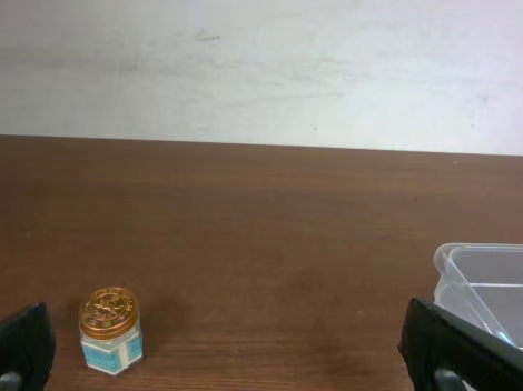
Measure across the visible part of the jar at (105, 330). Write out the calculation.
Actual size: about 3.8 cm
Endpoints: (80, 334), (139, 327)
Apparent size = sqrt((139 - 80)^2 + (334 - 327)^2) = 59 px
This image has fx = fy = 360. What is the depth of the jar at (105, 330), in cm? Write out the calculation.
Distance = focal length * actual size / apparent size = 360 * 3.8 / 59 = 23.2 cm
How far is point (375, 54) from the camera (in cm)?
55.7
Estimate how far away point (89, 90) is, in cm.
58.7
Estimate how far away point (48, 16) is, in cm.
53.3
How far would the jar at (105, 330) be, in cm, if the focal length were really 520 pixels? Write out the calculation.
Distance = focal length * actual size / apparent size = 520 * 3.8 / 59 = 33.5 cm
